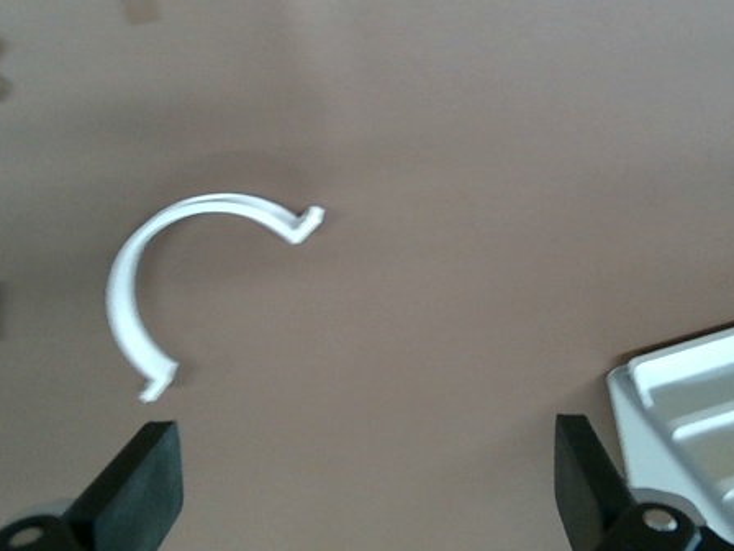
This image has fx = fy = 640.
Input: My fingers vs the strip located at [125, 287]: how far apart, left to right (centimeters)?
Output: left by 20.5 cm
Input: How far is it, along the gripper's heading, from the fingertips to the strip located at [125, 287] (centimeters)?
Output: approx. 30.7 cm
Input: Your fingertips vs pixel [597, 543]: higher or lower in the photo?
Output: higher
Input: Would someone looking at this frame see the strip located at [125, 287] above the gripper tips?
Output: yes
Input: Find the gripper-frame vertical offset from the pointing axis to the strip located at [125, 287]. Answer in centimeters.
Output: down by 3.8 cm
